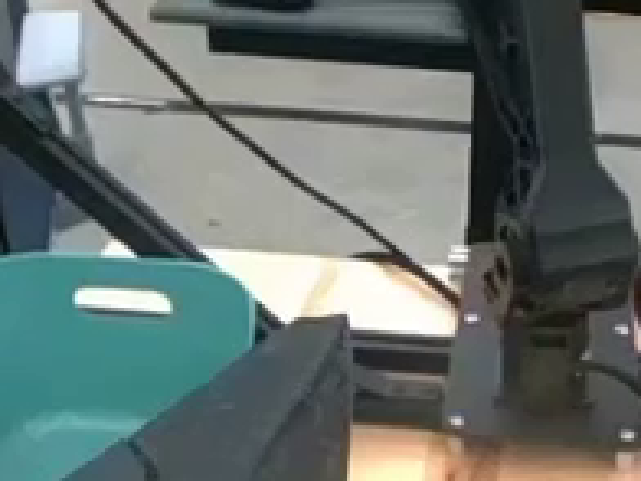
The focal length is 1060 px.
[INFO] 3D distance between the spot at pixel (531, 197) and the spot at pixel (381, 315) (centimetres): 22
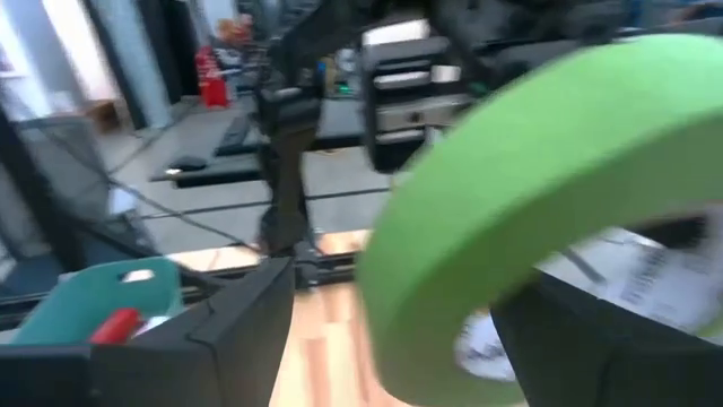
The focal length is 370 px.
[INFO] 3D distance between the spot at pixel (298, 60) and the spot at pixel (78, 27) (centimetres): 554
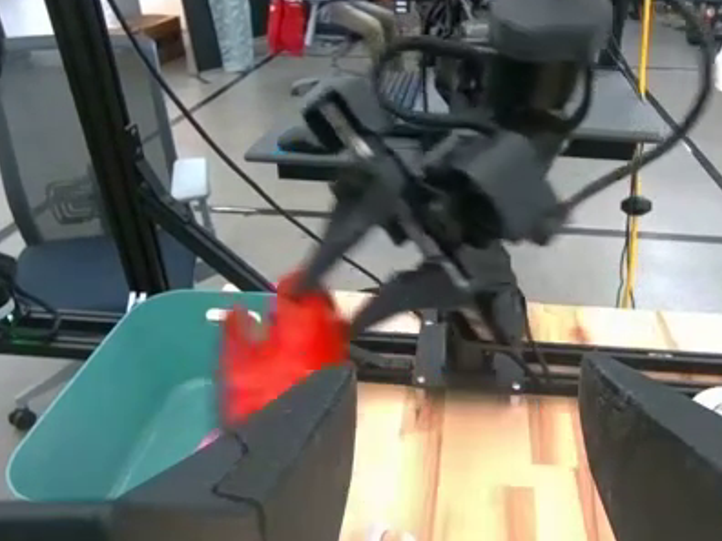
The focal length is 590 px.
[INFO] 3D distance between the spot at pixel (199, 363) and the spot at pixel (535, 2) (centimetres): 53
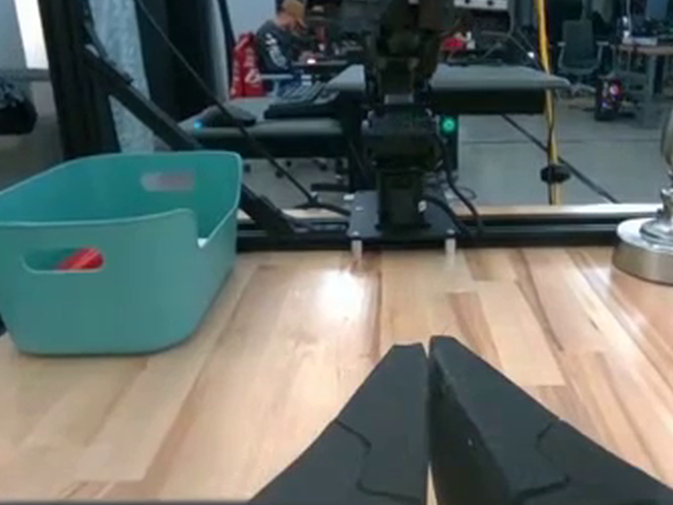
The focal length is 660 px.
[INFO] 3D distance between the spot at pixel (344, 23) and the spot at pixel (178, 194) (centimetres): 29
